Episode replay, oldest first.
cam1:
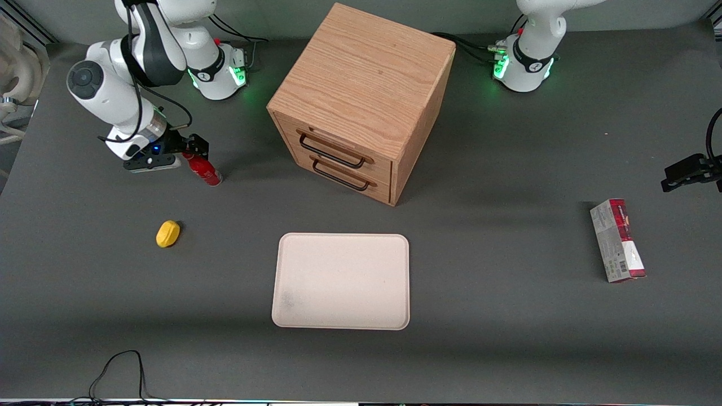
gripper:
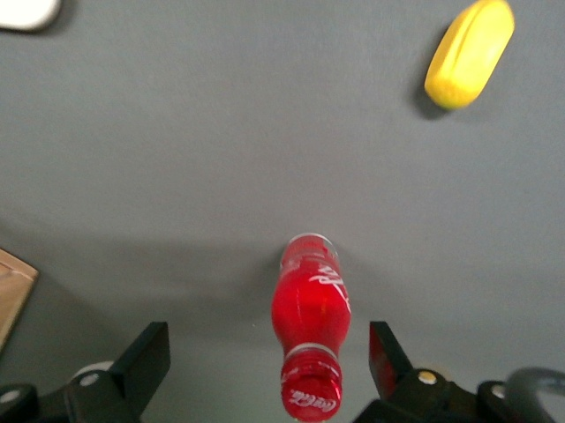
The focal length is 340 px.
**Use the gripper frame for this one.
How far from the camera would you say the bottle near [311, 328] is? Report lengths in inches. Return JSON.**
{"answer_in": 7.0}

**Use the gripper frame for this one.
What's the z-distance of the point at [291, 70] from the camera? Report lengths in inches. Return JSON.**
{"answer_in": 11.7}

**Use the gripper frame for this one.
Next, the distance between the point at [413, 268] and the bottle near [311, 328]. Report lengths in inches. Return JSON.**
{"answer_in": 7.4}

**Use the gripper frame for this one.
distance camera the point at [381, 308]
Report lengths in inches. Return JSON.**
{"answer_in": 13.2}

